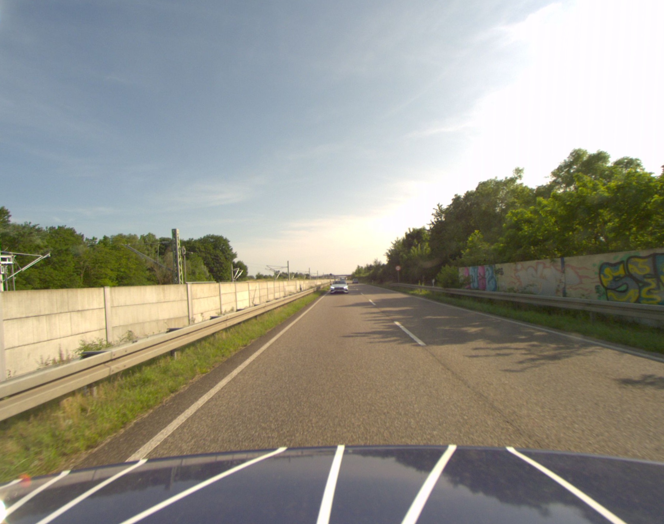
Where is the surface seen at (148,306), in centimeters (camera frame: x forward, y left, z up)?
(1837, 1007, -249)

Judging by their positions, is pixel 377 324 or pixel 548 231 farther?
pixel 548 231

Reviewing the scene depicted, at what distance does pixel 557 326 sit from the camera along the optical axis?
857 cm

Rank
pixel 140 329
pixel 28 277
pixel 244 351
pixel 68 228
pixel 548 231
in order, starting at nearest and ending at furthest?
1. pixel 244 351
2. pixel 548 231
3. pixel 140 329
4. pixel 28 277
5. pixel 68 228

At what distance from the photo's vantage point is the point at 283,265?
7318 cm

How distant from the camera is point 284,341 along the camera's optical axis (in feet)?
29.5

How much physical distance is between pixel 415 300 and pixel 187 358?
15.1 meters

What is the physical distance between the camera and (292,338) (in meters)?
9.32

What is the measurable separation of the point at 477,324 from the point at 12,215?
10185 centimetres

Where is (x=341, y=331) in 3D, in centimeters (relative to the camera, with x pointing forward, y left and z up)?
(960, -30, -208)

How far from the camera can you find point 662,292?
8.75m

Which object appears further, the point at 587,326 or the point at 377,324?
the point at 377,324

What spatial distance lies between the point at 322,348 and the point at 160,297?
14.7 meters

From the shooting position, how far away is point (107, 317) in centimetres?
1629

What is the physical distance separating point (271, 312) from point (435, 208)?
32.7 metres

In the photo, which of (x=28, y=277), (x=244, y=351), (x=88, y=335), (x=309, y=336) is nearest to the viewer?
(x=244, y=351)

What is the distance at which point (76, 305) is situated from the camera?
47.9ft

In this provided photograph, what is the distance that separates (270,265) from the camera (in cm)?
7326

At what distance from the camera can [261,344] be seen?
8620 millimetres

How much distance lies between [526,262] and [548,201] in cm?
291

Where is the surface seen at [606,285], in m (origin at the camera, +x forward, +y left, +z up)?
(10.65, -9.17, -0.78)

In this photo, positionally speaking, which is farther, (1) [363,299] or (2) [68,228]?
(2) [68,228]

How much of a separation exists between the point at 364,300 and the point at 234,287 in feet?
61.0
